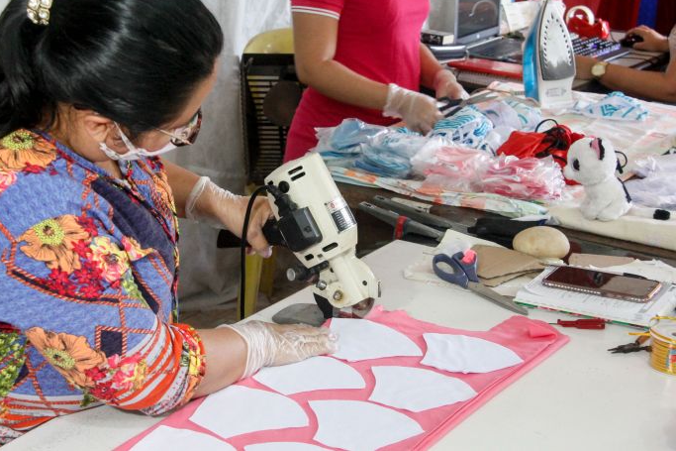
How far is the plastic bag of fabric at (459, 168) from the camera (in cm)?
220.9
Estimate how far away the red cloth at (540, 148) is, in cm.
234.2
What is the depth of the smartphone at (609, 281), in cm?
164.2
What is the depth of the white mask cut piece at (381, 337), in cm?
149.7
